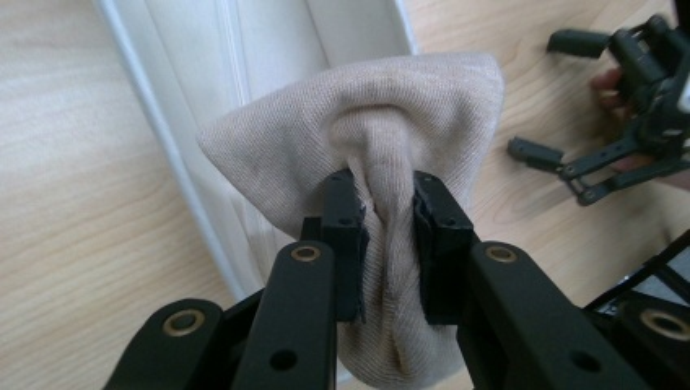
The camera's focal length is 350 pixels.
Q1. Camera-to-beige knitted cloth at [383, 153] range? (in cm) Format: JSON
A1. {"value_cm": 9.3}

Q2. Please report the distance between the lens and the spot at [2, 129]. (in cm) Format: JSON
A2. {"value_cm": 18.5}

Q3. What's the range from the camera to the spot at [21, 273]? (in cm) Format: JSON
A3. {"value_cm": 19.1}

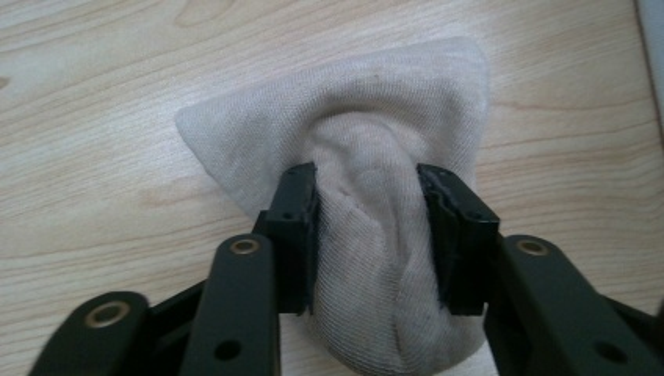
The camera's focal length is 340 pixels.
Q4. Camera-to-beige knitted cloth at [376, 155] range? (in cm) Format: JSON
A4. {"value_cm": 8.7}

Q5. Please report the distance between the lens and the spot at [293, 86]. (in cm) Format: JSON
A5. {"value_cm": 8.9}

Q6. What's the range from the camera to the spot at [526, 99]? (in cm) Format: JSON
A6. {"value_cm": 11.5}

